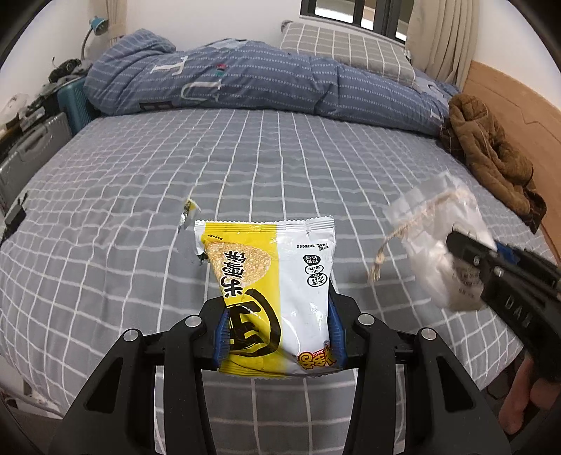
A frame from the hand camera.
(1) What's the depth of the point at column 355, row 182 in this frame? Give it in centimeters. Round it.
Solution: That's 39 cm.
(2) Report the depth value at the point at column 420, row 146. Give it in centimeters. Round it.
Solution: 66 cm, roughly.
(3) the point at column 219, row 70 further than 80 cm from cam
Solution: no
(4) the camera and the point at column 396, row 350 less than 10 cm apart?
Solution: yes
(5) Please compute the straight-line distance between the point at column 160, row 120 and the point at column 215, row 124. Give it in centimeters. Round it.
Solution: I'd say 23 cm.
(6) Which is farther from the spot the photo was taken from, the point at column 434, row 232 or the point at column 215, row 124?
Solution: the point at column 215, row 124
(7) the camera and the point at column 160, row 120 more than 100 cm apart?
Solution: no
